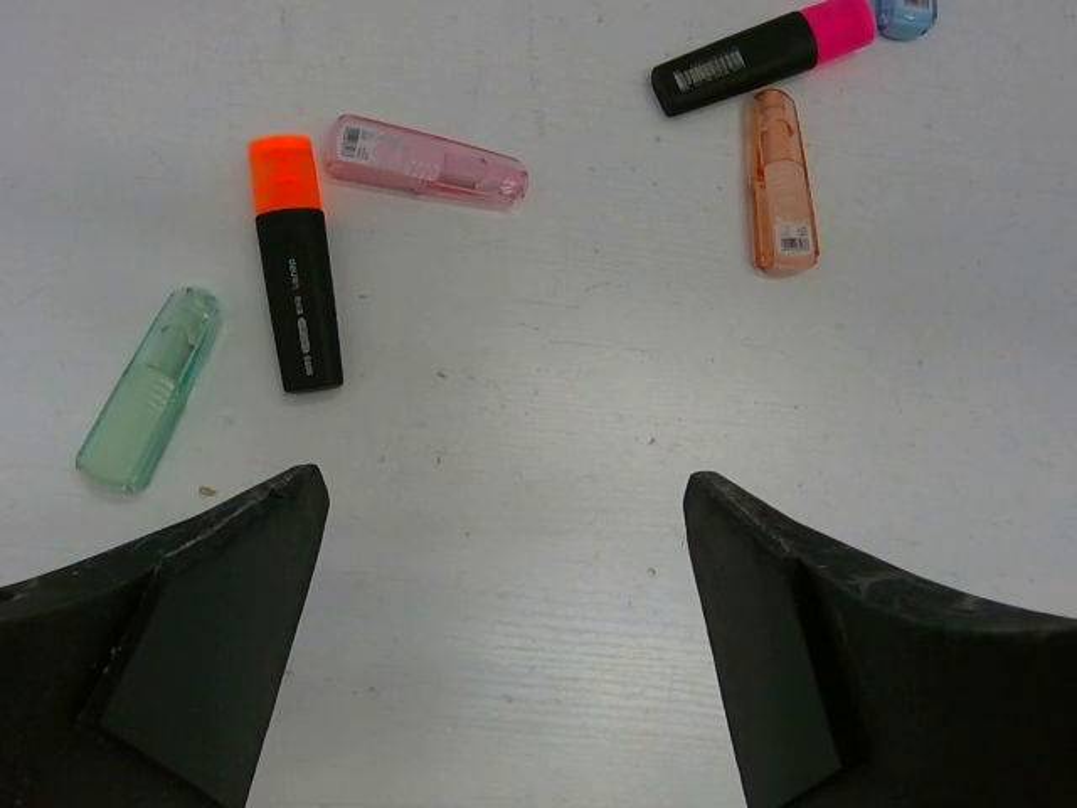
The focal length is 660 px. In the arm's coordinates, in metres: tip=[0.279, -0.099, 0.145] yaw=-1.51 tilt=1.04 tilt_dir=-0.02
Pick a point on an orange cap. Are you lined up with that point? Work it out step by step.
Orange cap: pixel (281, 160)
Where the gripper would land if lowered straight down: (473, 496)
Error right in the picture: about -0.081 m
Error up in the picture: about 0.134 m
Picture right, in the arm's axes = (cos(yaw), sin(yaw)) = (cos(-1.51), sin(-1.51)) = (0.061, -0.998)
Picture up, in the arm's axes = (-sin(yaw), cos(yaw)) = (0.998, 0.061)
Move = error right * picture right + error up * picture up = -0.081 * (0.061, -0.998) + 0.134 * (0.998, 0.061) = (0.129, 0.089) m
Goal = tip + move = (0.279, -0.099) + (0.129, 0.089) = (0.408, -0.010) m
Length of the move = sqrt(0.129^2 + 0.089^2) = 0.157 m
Lined up (within 0.02 m)? 0.157 >= 0.02, so no
